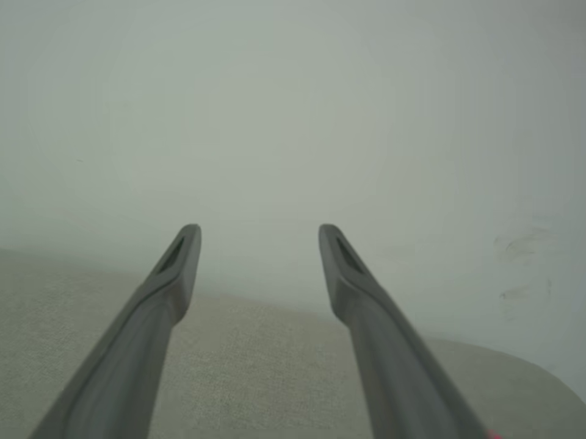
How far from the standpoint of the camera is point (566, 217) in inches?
20.35

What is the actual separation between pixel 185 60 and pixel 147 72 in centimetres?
8.1

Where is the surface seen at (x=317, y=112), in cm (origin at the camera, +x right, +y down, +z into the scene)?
(4.0, -18.2, 51.2)

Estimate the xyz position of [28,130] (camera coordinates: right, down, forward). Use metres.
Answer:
(-0.584, -0.199, 0.583)

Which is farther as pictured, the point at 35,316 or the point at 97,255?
the point at 97,255

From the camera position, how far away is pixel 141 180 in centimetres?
58.4

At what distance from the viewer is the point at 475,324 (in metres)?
0.588

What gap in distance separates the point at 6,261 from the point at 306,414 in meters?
0.551

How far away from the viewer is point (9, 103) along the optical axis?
568 millimetres

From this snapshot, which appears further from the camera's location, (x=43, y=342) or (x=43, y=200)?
(x=43, y=200)

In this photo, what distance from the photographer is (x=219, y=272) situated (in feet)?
2.036

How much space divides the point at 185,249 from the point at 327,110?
471 mm

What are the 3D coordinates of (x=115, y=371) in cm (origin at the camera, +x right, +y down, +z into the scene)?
(-3.4, 3.0, 5.4)

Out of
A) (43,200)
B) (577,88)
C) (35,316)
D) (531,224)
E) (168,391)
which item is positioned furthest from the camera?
(43,200)

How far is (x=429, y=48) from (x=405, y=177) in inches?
7.78

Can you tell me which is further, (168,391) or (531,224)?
(531,224)

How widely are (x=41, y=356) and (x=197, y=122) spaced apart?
1.396 feet

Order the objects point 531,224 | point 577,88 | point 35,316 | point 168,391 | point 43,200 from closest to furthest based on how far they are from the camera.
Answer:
point 168,391
point 35,316
point 577,88
point 531,224
point 43,200

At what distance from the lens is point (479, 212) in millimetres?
531

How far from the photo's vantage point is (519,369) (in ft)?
1.364

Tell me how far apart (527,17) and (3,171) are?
1.057 m

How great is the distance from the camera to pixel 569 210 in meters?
0.513

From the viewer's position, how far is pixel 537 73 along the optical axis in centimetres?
46.3
